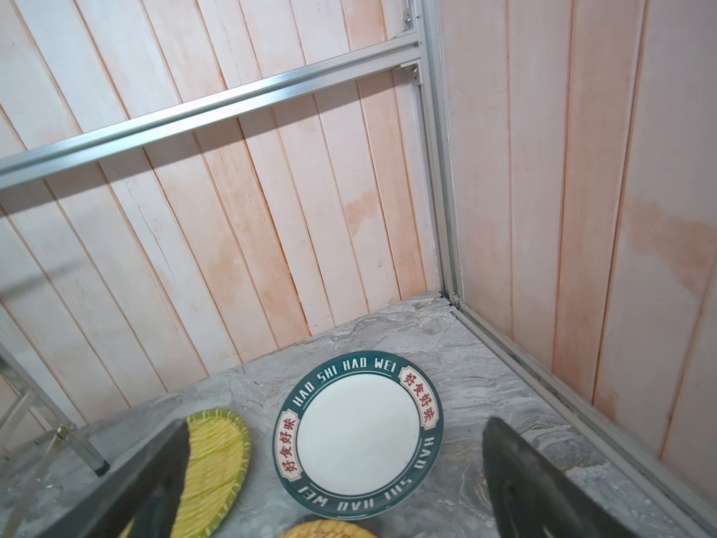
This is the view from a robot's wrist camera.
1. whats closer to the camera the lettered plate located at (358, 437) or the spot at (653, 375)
The spot at (653, 375).
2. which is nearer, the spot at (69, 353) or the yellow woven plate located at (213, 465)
The yellow woven plate located at (213, 465).
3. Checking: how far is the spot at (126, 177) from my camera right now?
42.2 cm.
